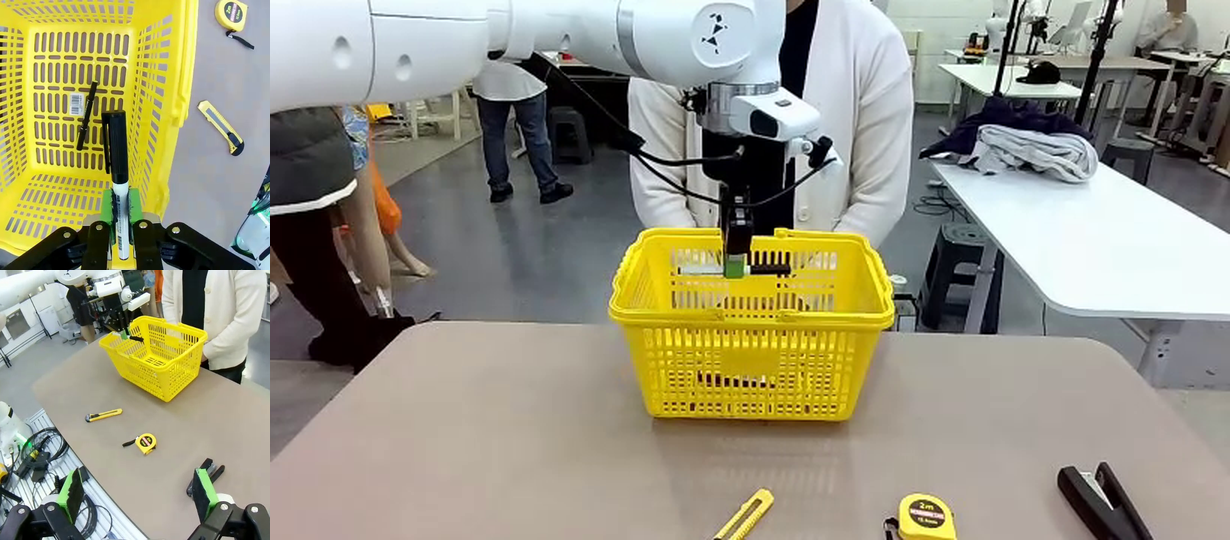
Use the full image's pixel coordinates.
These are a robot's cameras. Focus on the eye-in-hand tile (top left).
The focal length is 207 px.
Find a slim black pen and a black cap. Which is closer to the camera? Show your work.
Slim black pen: at (86, 116), depth ~ 34.7 cm
Black cap: at (119, 171), depth ~ 13.4 cm
Comparison: 13.4 < 34.7
Closer to the camera: black cap
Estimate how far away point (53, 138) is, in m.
0.38
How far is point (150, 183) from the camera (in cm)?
21.4
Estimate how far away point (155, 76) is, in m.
0.21
